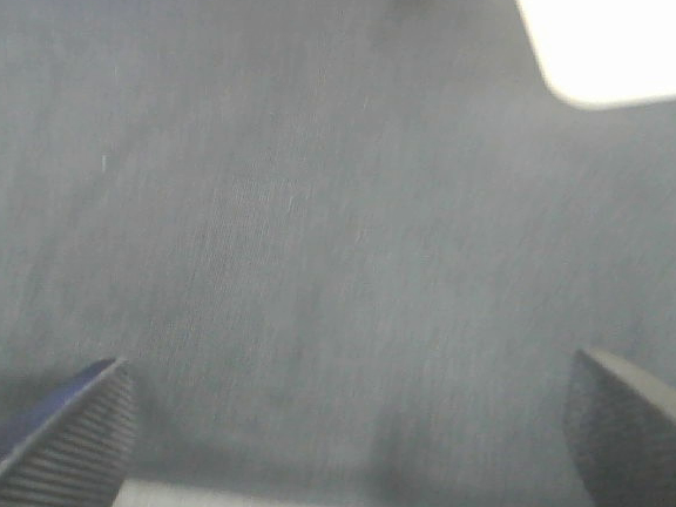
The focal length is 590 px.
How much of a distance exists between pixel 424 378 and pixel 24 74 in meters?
0.338

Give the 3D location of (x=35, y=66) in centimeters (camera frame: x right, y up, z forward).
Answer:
(-21.0, 13.0, 41.2)

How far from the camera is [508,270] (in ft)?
1.120

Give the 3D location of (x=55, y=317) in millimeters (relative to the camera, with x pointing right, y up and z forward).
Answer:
(-162, -37, 343)

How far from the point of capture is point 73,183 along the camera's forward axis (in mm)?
376

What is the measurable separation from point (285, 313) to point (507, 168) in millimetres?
165

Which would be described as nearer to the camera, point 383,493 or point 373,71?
point 383,493

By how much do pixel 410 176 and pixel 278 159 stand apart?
85 mm

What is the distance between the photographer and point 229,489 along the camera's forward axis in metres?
0.303

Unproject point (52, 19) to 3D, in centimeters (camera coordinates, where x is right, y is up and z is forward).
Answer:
(-20.6, 16.9, 42.8)

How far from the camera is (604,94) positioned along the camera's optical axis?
0.379 metres

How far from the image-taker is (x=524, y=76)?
0.391 metres

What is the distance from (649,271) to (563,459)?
0.391 feet

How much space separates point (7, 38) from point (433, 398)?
384mm

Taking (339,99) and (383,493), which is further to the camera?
(339,99)

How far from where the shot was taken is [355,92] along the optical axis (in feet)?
1.287

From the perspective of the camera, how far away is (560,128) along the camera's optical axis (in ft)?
1.230

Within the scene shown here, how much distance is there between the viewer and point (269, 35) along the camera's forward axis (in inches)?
16.27

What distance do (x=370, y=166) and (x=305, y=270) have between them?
80 millimetres

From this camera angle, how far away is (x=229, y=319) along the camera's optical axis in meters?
0.338
